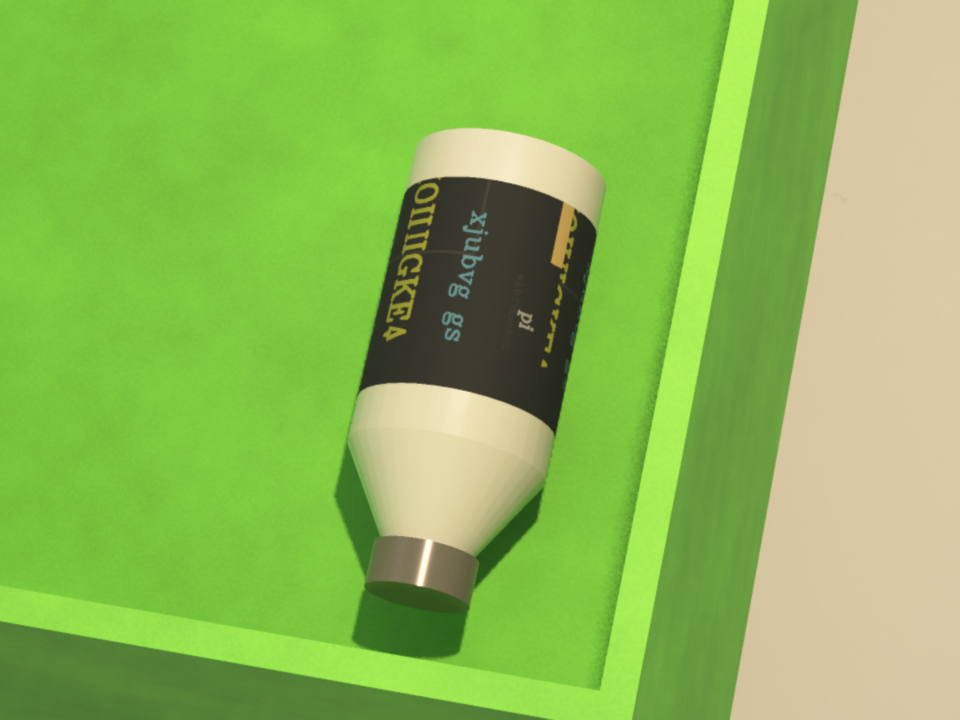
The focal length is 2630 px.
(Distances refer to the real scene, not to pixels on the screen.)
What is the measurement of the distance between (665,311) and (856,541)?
89 millimetres

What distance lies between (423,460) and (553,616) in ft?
0.22

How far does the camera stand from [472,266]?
729mm

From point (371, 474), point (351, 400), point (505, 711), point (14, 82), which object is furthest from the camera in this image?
point (14, 82)

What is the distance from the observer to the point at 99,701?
616 millimetres

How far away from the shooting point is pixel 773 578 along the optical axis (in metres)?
0.75

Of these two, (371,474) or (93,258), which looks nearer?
(371,474)

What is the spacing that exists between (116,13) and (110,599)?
19.3 cm

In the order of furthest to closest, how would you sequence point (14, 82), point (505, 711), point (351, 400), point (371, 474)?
point (14, 82) > point (351, 400) > point (371, 474) > point (505, 711)

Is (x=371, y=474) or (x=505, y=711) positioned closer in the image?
(x=505, y=711)

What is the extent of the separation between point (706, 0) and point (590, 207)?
0.318 feet

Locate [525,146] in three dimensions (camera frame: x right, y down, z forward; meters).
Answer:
(0.013, -0.060, 0.740)

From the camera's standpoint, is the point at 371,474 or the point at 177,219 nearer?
the point at 371,474

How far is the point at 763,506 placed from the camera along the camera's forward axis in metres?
0.74

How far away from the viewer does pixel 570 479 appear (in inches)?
30.08

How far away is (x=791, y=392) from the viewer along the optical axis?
0.77 metres

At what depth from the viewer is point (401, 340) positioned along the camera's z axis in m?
0.73

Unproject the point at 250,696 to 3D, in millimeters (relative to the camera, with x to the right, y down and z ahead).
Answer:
(-50, 73, 567)

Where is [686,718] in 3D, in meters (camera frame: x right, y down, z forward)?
(0.049, 0.085, 0.620)

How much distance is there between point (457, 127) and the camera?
2.648ft

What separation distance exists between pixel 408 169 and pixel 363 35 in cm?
4.9

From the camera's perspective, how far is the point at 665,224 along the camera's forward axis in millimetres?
787
